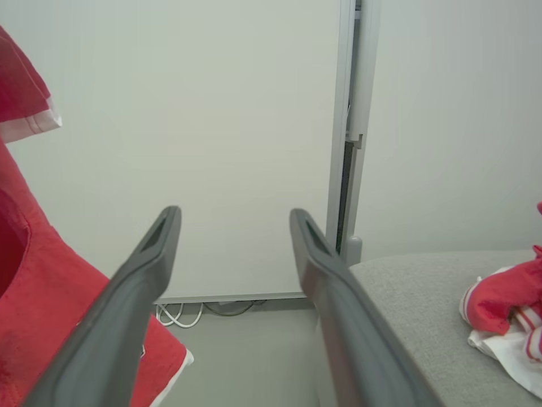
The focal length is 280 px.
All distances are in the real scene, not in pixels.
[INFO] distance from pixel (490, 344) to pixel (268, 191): 47.4cm
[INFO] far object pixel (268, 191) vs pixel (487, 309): pixel (268, 191)
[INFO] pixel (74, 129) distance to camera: 55.2cm
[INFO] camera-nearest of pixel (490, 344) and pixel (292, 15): pixel (490, 344)
